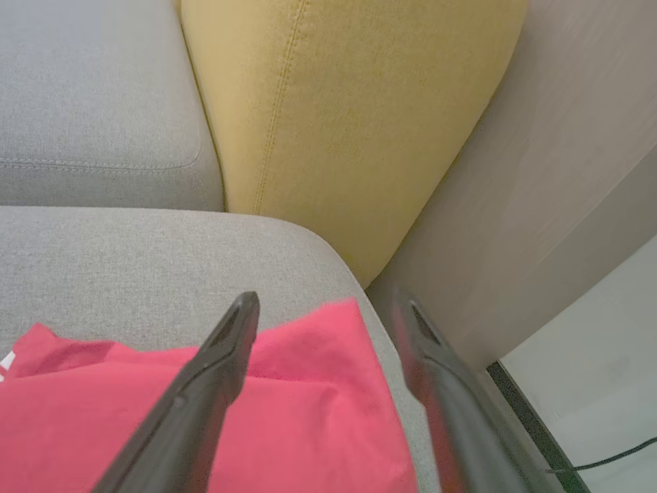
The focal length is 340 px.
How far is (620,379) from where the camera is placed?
1.719 feet

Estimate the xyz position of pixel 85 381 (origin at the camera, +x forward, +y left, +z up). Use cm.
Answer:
(15.9, 12.2, -6.7)

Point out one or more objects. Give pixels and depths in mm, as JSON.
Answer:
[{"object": "yellow cushion", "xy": [347, 123], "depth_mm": 395}, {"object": "floor", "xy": [648, 357], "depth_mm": 496}]

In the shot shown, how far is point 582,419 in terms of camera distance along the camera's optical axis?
56.6 centimetres

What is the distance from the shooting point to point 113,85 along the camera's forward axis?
48.6cm

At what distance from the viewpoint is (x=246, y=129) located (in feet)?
1.39

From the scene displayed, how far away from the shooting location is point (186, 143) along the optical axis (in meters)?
0.47

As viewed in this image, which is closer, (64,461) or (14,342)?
(64,461)

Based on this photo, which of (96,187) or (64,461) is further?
(96,187)

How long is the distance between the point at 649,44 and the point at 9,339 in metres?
0.59

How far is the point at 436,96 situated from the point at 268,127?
0.655 feet

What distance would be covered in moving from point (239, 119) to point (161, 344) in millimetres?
314

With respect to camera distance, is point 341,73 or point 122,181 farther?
point 122,181

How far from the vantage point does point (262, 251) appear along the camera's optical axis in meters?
0.32

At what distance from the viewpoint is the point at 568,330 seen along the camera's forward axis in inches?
23.46

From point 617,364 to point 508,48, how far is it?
510mm

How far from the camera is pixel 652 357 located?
19.36 inches

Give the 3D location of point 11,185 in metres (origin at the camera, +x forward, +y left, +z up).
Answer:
(0.351, 0.343, 0.066)
